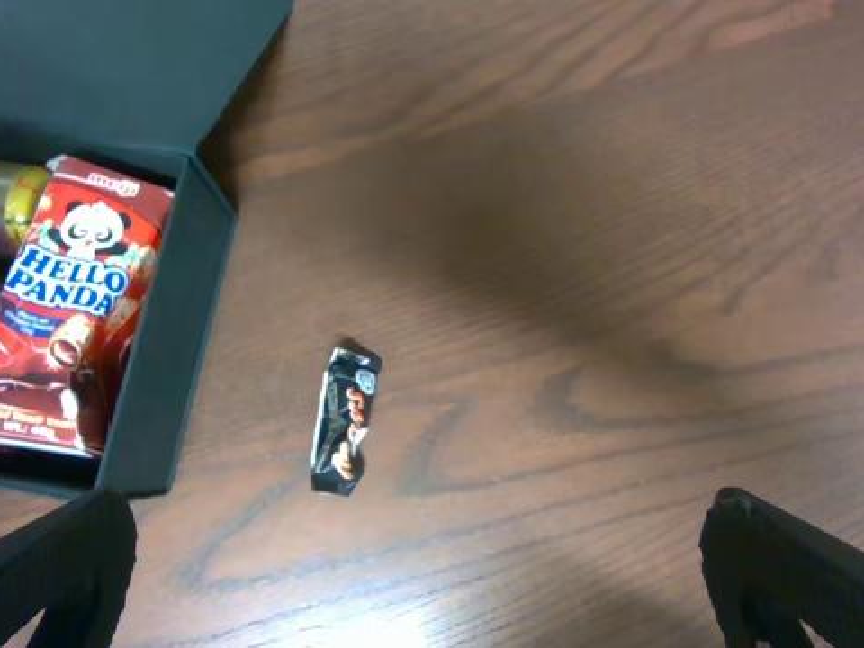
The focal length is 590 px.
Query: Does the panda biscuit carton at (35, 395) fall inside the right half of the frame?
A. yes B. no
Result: B
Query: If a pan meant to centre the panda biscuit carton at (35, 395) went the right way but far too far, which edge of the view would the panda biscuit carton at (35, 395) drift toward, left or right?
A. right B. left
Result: A
